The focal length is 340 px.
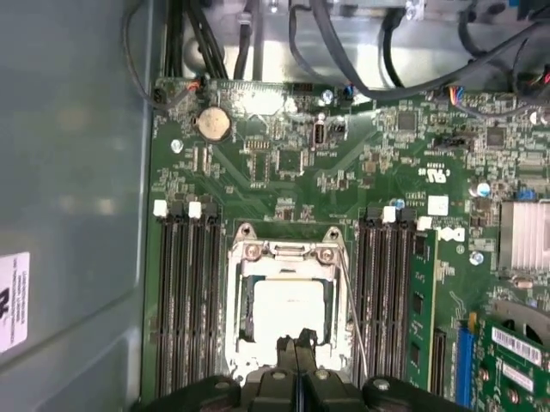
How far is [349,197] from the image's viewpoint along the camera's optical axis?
0.719 ft

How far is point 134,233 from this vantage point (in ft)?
0.667

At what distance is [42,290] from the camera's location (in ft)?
0.401

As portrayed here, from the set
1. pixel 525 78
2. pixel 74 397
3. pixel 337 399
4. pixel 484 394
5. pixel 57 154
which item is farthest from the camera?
pixel 525 78

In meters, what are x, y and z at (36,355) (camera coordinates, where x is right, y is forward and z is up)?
(-0.085, 0.121, -0.052)

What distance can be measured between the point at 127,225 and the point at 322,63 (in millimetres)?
163

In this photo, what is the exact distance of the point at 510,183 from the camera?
22.0 centimetres

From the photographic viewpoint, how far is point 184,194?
0.717 ft

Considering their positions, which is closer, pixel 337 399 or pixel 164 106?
pixel 337 399

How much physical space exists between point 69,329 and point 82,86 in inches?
4.02

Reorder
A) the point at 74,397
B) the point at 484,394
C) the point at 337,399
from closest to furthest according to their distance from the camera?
the point at 337,399 → the point at 74,397 → the point at 484,394

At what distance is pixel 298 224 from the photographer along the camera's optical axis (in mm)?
219

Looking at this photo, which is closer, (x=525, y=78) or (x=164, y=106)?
(x=164, y=106)

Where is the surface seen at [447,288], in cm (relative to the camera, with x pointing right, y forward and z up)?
(11.3, 22.0, -5.1)

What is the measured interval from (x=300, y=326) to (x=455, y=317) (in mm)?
103

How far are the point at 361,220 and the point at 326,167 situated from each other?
4.0 centimetres

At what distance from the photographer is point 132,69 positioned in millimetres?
180

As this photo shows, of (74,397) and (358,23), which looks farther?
(358,23)

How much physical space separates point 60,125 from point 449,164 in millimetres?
215

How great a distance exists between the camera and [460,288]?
0.720ft

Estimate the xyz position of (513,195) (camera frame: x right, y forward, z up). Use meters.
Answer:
(0.156, 0.219, 0.010)

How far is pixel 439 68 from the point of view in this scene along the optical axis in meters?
0.232

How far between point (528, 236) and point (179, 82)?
241mm
